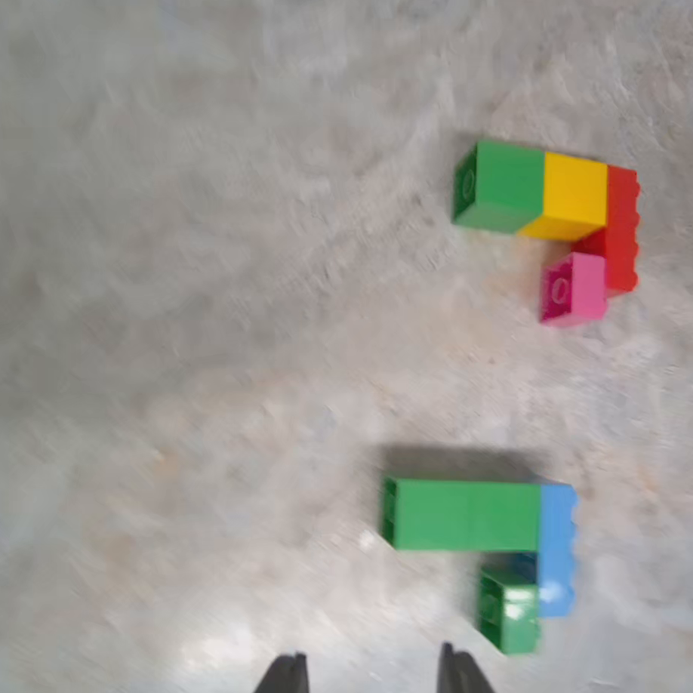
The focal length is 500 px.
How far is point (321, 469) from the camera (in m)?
0.26
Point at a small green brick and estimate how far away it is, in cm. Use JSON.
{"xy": [509, 624], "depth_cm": 25.7}
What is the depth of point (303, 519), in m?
0.26
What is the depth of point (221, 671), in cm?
24.3
